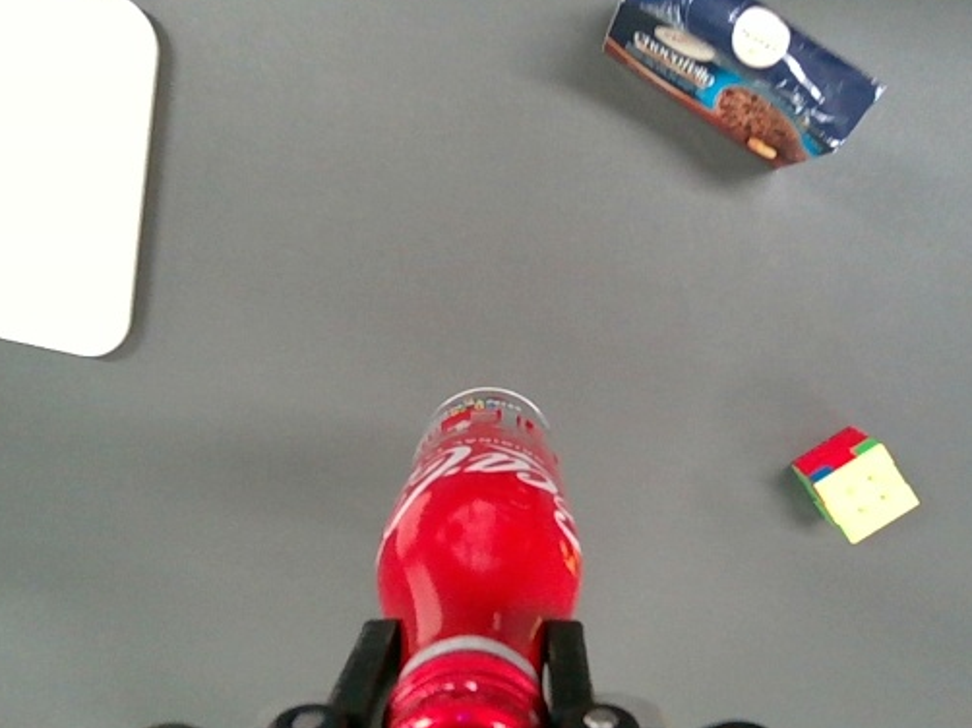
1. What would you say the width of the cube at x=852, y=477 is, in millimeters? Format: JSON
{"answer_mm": 60}
